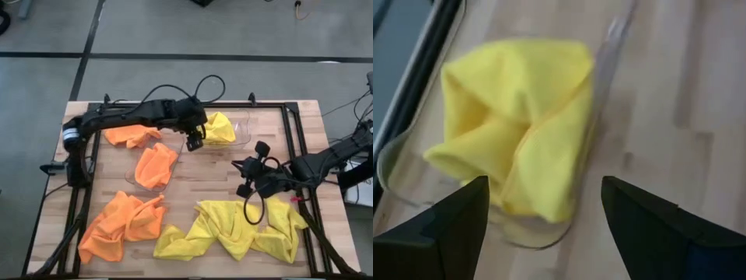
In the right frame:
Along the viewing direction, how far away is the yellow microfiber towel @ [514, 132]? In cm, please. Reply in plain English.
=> About 23.3 cm from the camera.
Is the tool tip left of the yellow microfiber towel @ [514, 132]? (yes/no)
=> No
